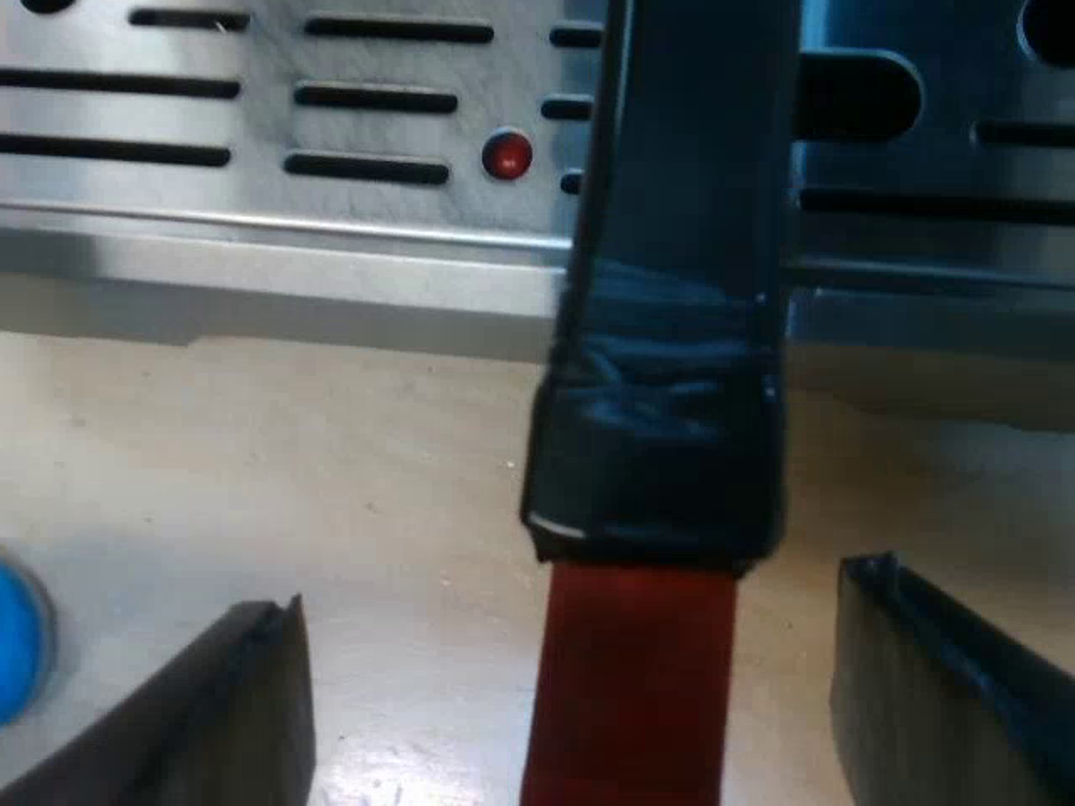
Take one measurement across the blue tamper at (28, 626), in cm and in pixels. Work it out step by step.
Physical span: about 3.6 cm
Edge pixels: (28, 575), (28, 709)
Span in pixels = 709 - 575 = 134 px
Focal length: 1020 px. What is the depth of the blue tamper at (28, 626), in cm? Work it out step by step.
Depth = focal length * physical span / span in pixels = 1020 * 3.6 / 134 = 27.4 cm
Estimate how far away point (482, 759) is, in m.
0.264
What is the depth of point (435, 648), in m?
0.269
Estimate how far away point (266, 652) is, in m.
0.094
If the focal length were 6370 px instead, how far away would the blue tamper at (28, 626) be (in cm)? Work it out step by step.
Depth = focal length * physical span / span in pixels = 6370 * 3.6 / 134 = 171.1 cm
